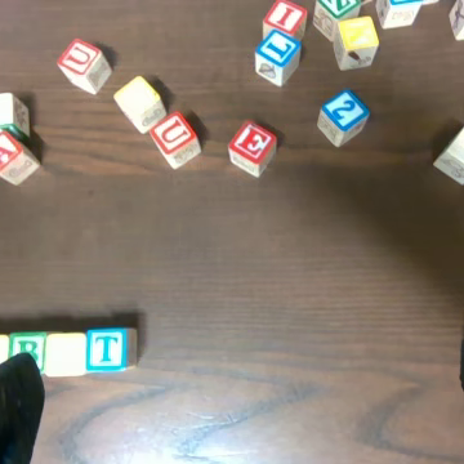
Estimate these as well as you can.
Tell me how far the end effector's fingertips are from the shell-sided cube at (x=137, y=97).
31 cm

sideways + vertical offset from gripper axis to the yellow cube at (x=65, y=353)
left by 13 cm; down by 14 cm

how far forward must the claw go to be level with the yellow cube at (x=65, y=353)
17 cm

